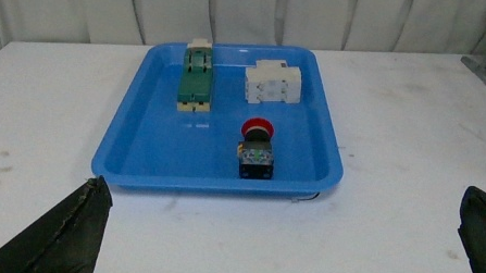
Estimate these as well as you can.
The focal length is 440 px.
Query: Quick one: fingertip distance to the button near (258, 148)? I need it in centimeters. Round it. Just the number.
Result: 37
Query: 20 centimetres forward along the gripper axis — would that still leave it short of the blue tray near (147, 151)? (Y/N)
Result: Y
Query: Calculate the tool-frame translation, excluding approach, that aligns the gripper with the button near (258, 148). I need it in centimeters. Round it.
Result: right 1; down 22
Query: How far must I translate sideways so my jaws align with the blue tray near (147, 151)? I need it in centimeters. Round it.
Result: left 12
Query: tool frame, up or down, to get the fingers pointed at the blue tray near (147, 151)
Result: down
